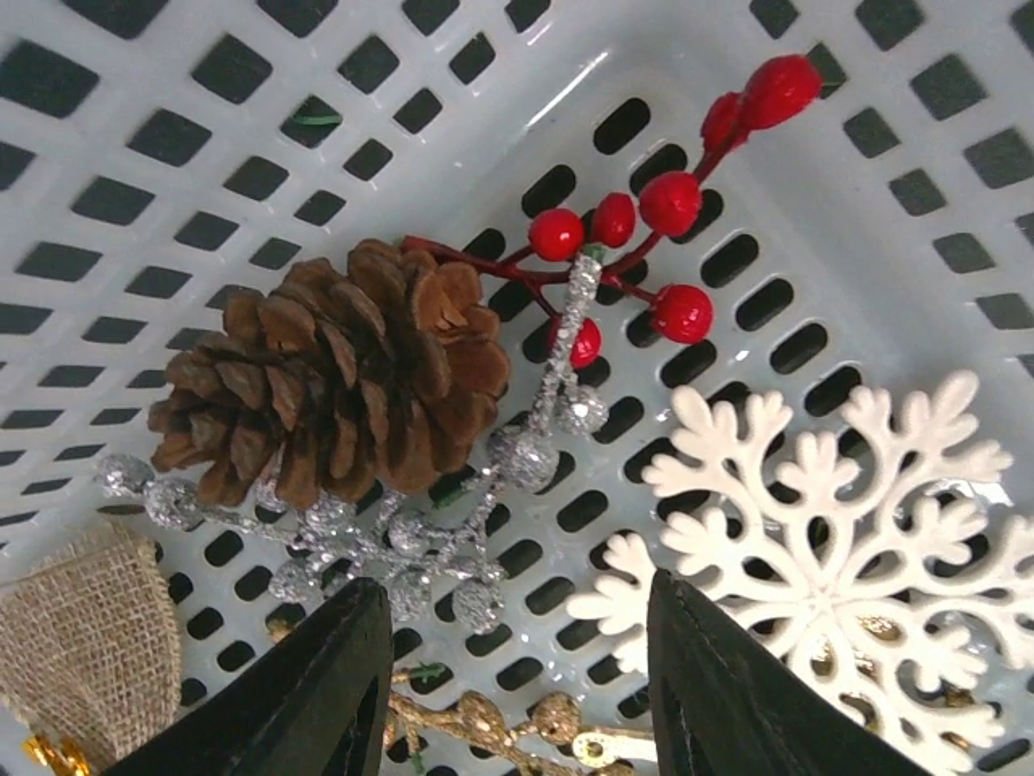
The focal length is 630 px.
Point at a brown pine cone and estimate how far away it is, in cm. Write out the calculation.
Position in the image: (364, 375)
Endpoints: (168, 398), (502, 350)
Size in pixels = √((502 - 168)² + (398 - 350)²) = 337 px
Real size ≈ 4.5 cm
Depth = focal length · real size / size in pixels = 630 · 4.5 / 337 = 8.4 cm
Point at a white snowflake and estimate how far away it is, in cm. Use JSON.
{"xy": [852, 639], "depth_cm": 11.0}
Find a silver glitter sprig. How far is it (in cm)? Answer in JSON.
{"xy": [396, 548], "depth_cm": 12.0}
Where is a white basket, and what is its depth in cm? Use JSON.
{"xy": [870, 225], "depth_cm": 9.4}
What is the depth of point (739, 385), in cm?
10.9
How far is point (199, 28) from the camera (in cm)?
6.0
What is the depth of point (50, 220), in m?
0.068
